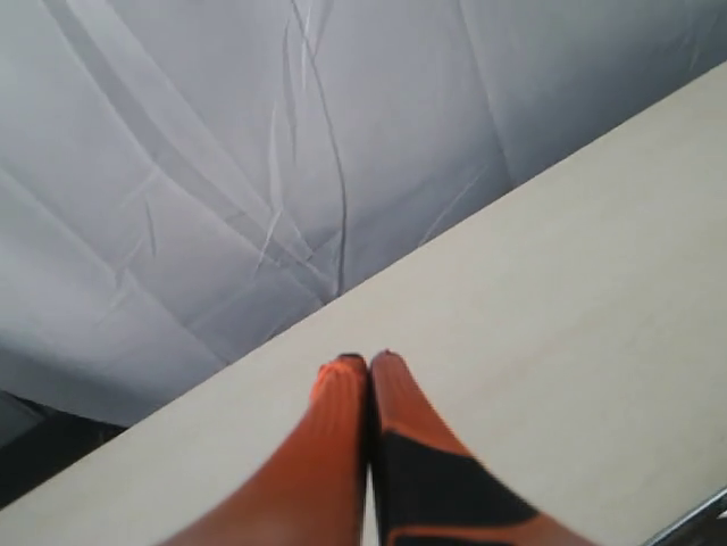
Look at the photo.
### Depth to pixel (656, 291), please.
16.9 in.

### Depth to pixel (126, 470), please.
19.5 in.

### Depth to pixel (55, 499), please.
19.8 in.

